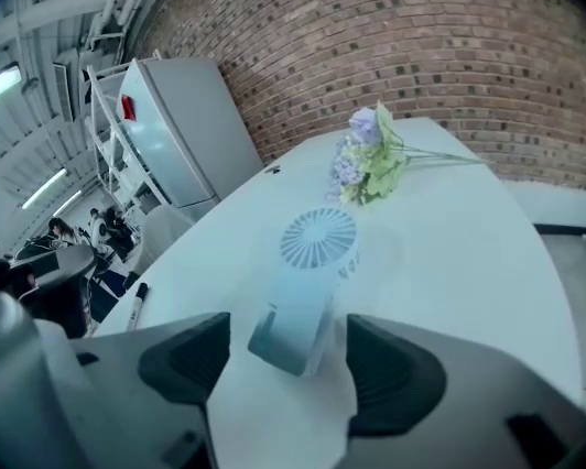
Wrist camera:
depth at the surface at (403, 126): 483 millimeters
the surface at (170, 285) camera distance: 233 millimeters
depth to the surface at (412, 205): 180 millimeters
Euclidean the surface at (164, 157)–the surface at (184, 111): 284 millimeters
3D dist the surface at (170, 285) to the surface at (403, 126): 821 millimeters
farther item, the surface at (312, 112) vs the surface at (249, 172): The surface at (249, 172)
